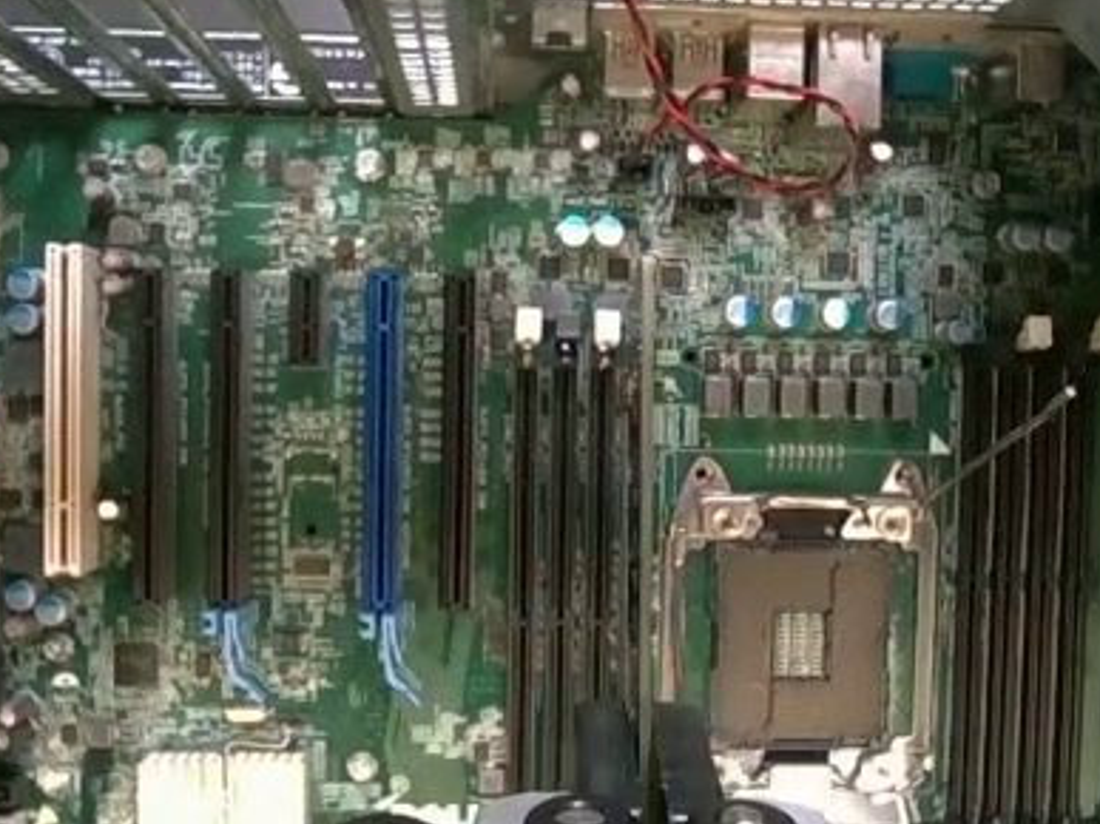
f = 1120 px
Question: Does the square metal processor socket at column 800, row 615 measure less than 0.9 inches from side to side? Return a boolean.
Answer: false

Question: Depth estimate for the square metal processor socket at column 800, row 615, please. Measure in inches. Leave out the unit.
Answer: 12.4

